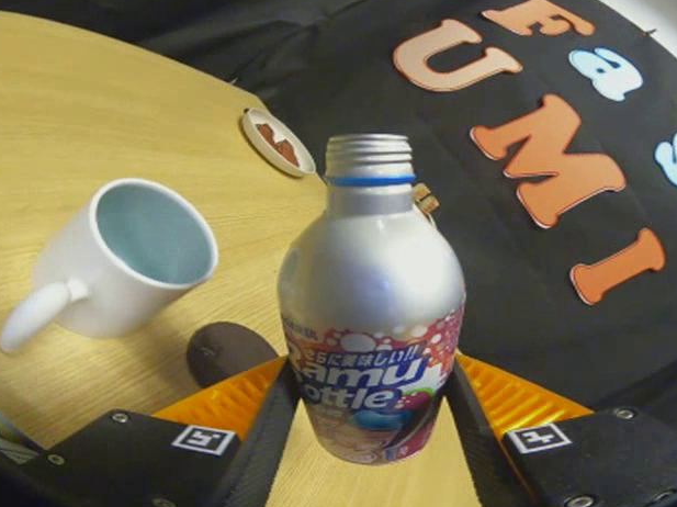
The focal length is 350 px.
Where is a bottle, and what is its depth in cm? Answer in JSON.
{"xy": [370, 311], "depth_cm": 10.3}
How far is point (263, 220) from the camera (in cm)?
52.2
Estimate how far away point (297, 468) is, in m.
0.215
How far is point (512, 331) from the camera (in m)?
0.800
